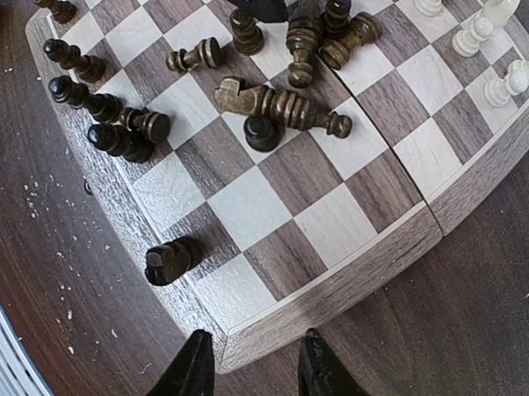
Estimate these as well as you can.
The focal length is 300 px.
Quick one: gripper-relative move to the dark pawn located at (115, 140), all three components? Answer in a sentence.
Getting the fingertips onto the dark pawn located at (115, 140) requires moving 5.9 centimetres to the left, 5.5 centimetres up and 5.3 centimetres forward.
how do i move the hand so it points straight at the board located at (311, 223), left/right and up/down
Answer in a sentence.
The horizontal and vertical correction to target the board located at (311, 223) is 2.7 centimetres to the right and 1.3 centimetres up.
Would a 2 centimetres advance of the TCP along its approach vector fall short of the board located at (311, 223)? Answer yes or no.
Yes.
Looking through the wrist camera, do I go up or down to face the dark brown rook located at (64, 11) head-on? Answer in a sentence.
To be aimed dead at the dark brown rook located at (64, 11), I should move in my camera view up.
